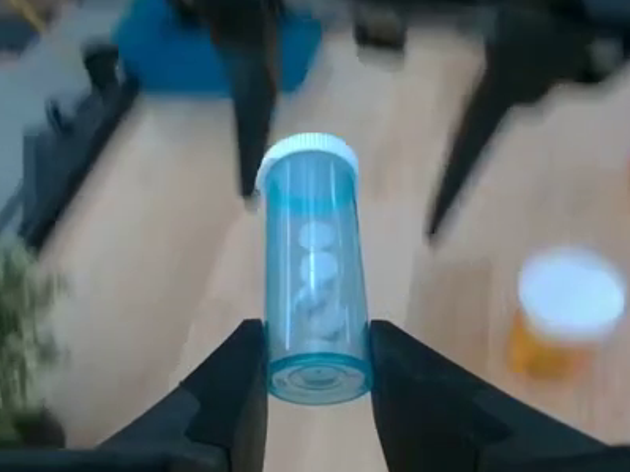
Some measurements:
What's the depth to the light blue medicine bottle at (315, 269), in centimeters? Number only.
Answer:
10.9
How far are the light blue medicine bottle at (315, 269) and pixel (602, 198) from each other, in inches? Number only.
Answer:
12.4
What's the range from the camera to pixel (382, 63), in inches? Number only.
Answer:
19.1
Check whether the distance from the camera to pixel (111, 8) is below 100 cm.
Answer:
nope
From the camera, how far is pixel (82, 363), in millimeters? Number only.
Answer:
335
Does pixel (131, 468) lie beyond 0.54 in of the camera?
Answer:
yep
